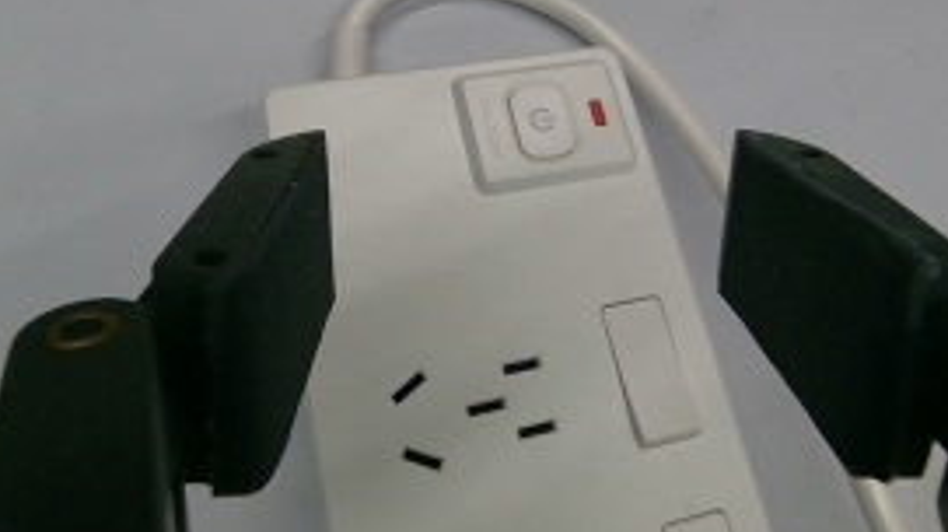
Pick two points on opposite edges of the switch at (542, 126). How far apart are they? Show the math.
Actual size ≈ 1.7 cm
Endpoints: (535, 86), (549, 158)
Size in the image = √((549 - 535)² + (158 - 86)²) = 73 px
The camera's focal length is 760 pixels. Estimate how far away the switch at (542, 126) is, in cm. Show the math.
Depth = focal length · actual size / size in the image = 760 · 1.7 / 73 = 17.7 cm
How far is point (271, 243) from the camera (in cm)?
8.0
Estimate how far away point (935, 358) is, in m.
0.076
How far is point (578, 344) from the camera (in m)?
0.157
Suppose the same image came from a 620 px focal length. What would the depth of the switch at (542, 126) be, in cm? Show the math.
Depth = focal length · actual size / size in the image = 620 · 1.7 / 73 = 14.4 cm
